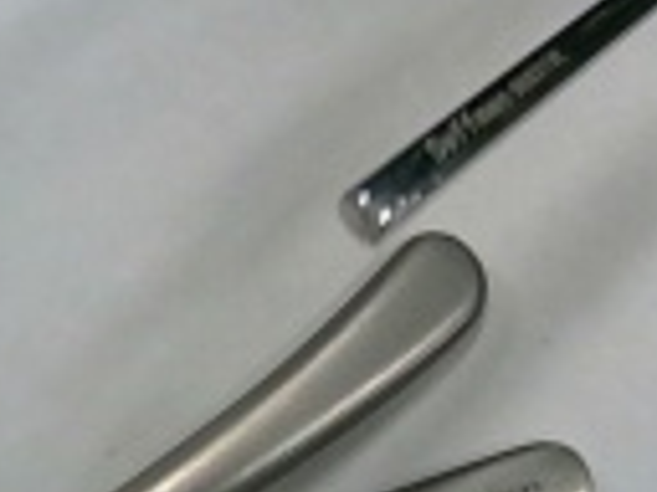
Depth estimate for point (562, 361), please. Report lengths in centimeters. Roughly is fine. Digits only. 20
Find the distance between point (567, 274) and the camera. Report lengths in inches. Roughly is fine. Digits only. 8
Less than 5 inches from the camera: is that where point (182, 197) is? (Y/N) N
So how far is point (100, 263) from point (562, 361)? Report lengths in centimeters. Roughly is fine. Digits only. 8
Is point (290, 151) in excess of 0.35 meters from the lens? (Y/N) N
